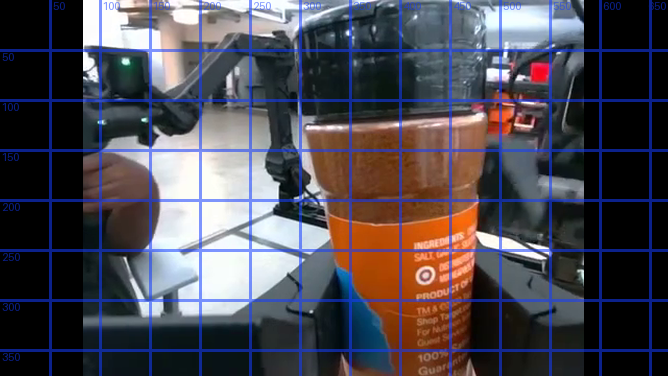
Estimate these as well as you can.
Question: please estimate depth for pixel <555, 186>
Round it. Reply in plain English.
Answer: 20 centimetres.

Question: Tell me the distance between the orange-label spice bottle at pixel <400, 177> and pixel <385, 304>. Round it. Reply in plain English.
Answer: Close to 3 centimetres.

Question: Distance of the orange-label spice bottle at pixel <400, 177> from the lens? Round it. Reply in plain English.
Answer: Close to 7 centimetres.

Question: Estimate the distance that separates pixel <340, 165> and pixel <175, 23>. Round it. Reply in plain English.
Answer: 661 centimetres

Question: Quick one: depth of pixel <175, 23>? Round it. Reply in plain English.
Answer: Close to 559 centimetres.

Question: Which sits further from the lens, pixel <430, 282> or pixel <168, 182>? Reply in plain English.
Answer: It would be pixel <168, 182>.

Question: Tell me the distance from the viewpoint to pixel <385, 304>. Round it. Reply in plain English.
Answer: Estimated at 7 centimetres.

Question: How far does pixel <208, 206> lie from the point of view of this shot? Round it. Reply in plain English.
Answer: 312 centimetres, roughly.

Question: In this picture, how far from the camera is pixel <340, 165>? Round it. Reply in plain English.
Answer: Approximately 7 centimetres.

